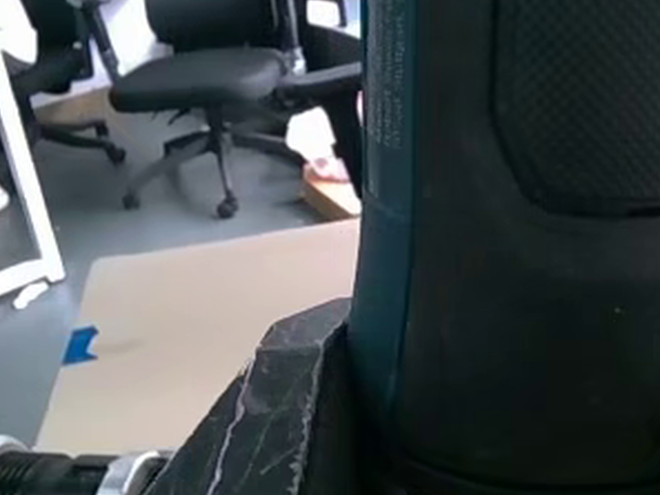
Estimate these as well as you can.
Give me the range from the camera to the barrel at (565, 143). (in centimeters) approximately 6.3cm
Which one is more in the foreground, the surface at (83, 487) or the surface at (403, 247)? the surface at (403, 247)
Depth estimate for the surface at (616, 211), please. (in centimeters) approximately 6.4cm
